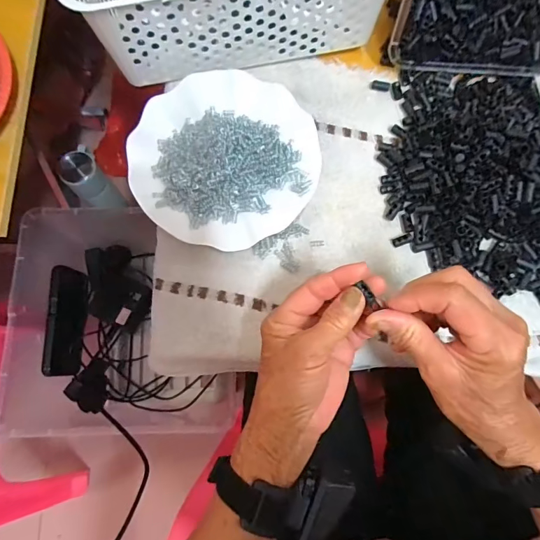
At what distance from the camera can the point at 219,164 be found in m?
0.38

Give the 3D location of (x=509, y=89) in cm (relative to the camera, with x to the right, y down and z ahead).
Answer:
(25.4, -19.2, 41.4)

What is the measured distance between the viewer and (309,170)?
380 mm

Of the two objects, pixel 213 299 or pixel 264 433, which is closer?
pixel 264 433

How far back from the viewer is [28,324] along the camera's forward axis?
0.54m

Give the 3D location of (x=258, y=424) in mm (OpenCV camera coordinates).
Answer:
(-8, 109, 276)

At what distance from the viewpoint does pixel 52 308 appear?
579 millimetres

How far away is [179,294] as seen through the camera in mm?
369

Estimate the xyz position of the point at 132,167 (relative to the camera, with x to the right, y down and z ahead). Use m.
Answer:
(-0.133, -0.099, 0.377)

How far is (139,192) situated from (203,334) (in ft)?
0.48

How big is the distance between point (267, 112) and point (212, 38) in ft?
0.28

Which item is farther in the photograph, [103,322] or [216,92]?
[103,322]

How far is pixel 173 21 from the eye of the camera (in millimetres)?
351

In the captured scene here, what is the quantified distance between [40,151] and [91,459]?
25.23 inches

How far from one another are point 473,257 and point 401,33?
236mm

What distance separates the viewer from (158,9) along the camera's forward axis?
335mm

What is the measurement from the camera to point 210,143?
15.15 inches

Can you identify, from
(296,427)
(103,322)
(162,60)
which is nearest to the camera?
(296,427)

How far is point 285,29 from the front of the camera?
382mm

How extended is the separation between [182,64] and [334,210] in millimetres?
216

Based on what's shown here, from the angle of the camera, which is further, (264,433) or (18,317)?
(18,317)

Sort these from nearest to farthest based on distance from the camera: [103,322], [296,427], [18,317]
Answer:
[296,427], [18,317], [103,322]

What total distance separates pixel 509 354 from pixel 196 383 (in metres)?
0.49
